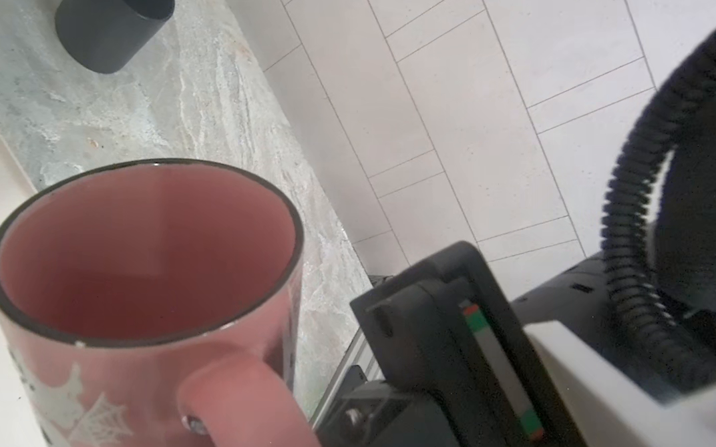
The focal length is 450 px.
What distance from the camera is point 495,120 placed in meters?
0.698

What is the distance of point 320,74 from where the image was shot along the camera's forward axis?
74.5 centimetres

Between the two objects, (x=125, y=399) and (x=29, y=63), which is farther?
(x=29, y=63)

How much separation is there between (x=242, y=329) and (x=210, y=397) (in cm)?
1.7

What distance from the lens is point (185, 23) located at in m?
0.569

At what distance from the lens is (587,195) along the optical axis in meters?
0.704

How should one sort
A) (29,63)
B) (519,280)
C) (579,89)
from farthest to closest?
(519,280), (579,89), (29,63)

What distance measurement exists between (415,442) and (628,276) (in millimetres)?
82

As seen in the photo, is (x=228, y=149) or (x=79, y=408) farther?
(x=228, y=149)

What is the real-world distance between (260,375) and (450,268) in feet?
0.175

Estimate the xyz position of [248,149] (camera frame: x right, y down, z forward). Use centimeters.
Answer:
(-15.8, -9.6, 61.1)

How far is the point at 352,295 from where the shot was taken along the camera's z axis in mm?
729

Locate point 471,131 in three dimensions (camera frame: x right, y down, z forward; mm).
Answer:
(160, -128, 714)

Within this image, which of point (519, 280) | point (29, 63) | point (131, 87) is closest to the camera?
point (29, 63)

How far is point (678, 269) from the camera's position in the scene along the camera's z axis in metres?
0.143

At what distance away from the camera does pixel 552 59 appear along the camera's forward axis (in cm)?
64.5

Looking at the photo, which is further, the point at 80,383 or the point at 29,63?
the point at 29,63

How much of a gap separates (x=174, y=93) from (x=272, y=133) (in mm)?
176

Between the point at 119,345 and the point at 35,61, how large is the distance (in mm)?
426

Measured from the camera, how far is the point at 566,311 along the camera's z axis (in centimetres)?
14.1

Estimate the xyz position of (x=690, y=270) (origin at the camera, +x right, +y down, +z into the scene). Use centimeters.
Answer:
(8.8, 1.2, 14.1)

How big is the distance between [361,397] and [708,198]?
106 millimetres

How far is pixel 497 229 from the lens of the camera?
2.518ft
